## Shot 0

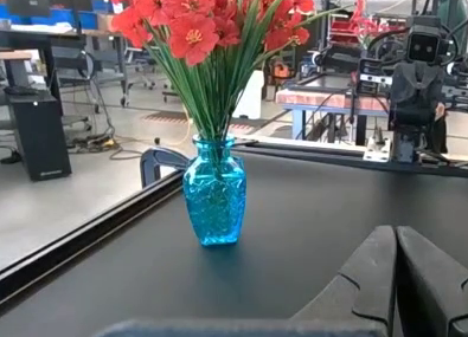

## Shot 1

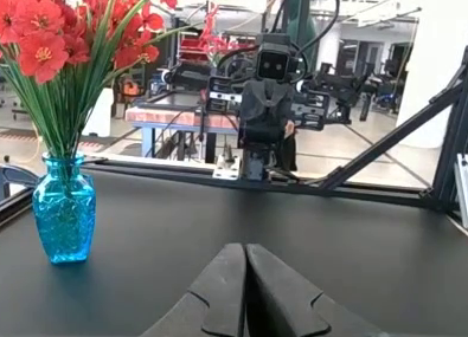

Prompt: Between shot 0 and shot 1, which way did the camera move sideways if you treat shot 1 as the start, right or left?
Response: Left

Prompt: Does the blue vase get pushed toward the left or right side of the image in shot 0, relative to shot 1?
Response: Right

